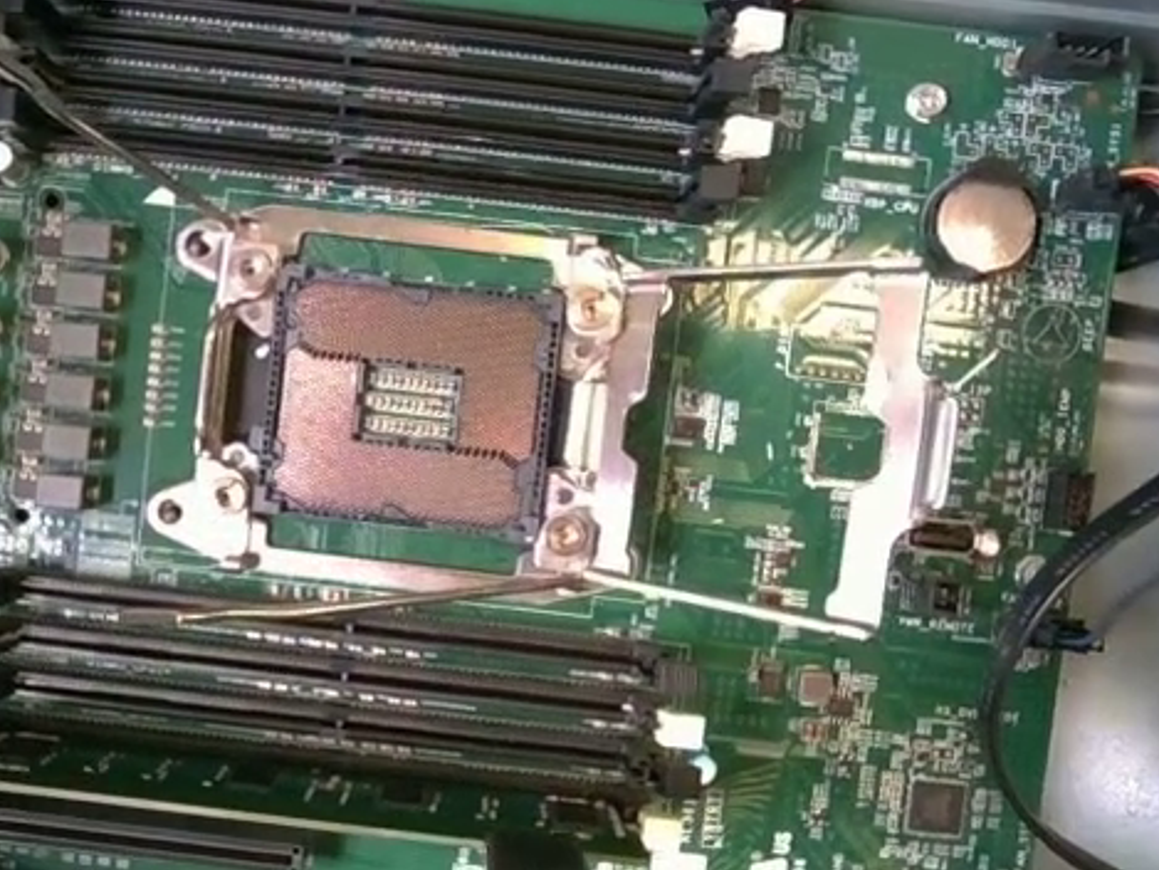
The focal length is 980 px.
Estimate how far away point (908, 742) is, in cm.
20.5
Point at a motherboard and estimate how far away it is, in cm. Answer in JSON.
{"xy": [554, 428], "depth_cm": 20.3}
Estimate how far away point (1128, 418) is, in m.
0.211
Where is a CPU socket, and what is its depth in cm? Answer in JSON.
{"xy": [450, 409], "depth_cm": 20.2}
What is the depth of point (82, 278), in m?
0.197
